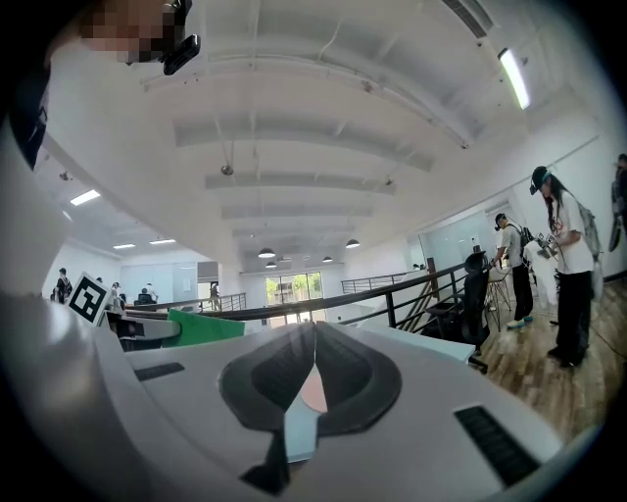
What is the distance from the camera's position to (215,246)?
442.9cm

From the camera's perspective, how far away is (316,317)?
765.6cm

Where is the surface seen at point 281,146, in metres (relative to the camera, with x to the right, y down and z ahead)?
(-0.675, -2.103, 2.615)

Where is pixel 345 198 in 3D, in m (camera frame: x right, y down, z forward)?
(1.019, -1.713, 4.729)

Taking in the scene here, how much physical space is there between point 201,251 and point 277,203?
2786mm

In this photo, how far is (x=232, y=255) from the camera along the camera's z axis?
571.1 cm

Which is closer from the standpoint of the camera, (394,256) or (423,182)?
(423,182)

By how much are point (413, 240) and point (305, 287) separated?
5554mm

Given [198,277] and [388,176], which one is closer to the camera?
[388,176]

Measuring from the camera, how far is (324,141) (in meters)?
2.430

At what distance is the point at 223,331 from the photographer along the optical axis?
22.3 centimetres

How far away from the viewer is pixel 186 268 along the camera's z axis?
4.729 meters

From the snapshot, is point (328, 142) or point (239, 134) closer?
point (239, 134)

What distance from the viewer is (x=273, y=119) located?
1.973 m

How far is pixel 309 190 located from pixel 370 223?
3.090 metres

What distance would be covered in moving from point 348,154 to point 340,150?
0.228m

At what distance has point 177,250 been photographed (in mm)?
4657
